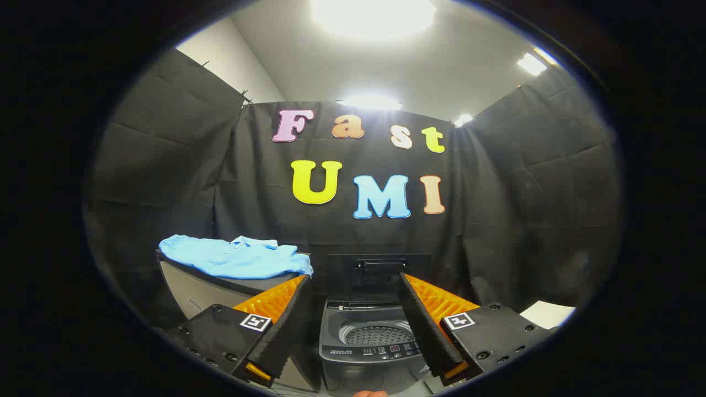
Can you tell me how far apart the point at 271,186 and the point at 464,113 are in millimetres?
2904

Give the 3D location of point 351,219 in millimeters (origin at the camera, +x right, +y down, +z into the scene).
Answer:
(-35, 91, 1062)

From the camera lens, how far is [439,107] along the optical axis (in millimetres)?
2122

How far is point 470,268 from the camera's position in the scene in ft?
2.979

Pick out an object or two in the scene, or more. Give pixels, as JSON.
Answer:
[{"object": "blue shirt", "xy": [235, 257]}, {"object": "white sheet", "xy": [547, 314]}, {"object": "washing machine", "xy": [368, 344]}]

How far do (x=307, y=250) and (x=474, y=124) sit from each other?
1.626 m

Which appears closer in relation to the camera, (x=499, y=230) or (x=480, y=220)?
(x=499, y=230)

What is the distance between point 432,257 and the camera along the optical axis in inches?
42.03

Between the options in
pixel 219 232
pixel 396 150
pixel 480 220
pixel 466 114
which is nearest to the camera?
pixel 219 232

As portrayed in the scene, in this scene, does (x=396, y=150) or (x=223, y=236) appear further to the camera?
(x=396, y=150)

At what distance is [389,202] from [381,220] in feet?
0.453

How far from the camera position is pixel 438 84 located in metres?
1.683

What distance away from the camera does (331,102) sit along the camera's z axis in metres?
1.171

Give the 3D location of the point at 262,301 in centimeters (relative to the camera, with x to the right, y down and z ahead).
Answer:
(-6.1, 7.1, 8.9)

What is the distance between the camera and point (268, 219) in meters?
0.962

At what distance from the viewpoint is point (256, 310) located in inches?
3.03

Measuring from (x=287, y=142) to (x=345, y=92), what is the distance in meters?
1.723

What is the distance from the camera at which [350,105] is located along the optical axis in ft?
4.026
